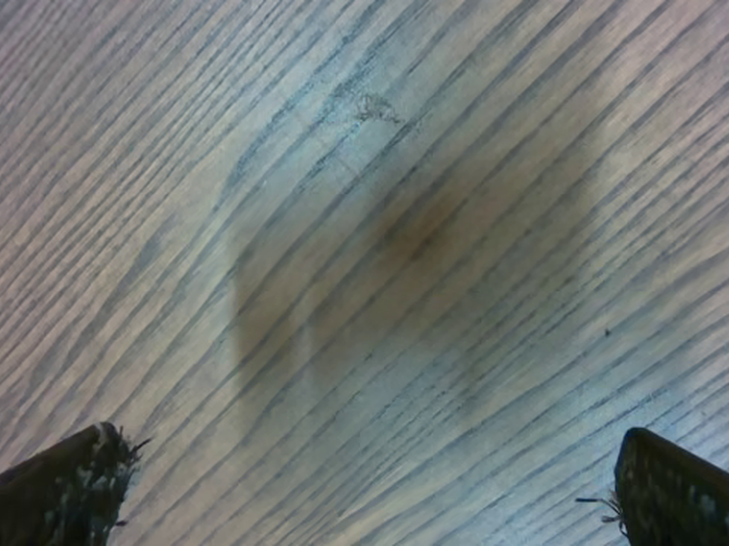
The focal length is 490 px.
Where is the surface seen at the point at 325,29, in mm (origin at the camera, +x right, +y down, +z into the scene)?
(-12, -74, 149)

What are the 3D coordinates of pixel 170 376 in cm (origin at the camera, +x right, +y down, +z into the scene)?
(-7.0, 3.7, 17.9)

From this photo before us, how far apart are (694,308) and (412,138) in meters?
0.106

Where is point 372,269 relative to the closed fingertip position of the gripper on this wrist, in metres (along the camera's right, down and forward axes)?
(0.000, -0.036, 0.068)

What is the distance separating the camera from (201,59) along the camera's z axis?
0.155 meters

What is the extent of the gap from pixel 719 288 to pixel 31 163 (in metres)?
0.230

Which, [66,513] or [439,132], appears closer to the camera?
[66,513]

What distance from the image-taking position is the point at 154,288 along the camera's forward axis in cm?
17.3

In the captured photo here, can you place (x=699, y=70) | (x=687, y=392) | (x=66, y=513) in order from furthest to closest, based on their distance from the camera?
(x=687, y=392), (x=699, y=70), (x=66, y=513)

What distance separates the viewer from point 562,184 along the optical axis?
0.151 metres

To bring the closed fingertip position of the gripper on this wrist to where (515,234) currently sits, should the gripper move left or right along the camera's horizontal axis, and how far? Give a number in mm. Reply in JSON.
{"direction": "right", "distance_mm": 45}

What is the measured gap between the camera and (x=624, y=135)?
146mm

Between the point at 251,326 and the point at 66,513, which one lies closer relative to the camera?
the point at 66,513

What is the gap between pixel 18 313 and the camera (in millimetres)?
180

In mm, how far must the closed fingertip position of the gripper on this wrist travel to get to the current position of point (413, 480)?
93

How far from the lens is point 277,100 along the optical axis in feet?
0.509

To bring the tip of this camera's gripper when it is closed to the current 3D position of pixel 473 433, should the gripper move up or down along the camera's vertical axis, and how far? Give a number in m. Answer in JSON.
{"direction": "down", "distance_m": 0.022}

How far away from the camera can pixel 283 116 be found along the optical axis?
0.156 meters

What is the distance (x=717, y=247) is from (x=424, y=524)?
0.138 m

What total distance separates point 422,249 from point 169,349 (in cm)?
9.6

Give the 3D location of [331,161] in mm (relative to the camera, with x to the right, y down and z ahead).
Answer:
(-10, -36, 157)

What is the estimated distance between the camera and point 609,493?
0.170 meters

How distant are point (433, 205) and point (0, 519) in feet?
0.416

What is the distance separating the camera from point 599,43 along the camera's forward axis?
141mm

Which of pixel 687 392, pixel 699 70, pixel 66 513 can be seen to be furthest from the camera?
pixel 687 392

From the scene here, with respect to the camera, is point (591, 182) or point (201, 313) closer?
point (591, 182)

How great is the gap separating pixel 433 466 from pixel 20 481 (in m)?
0.134
